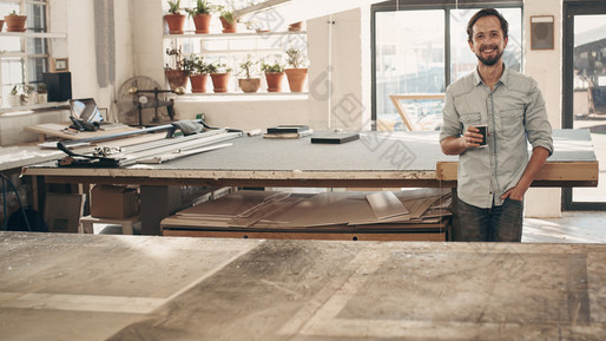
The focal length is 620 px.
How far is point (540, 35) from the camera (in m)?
6.125
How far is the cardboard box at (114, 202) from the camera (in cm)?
350.4
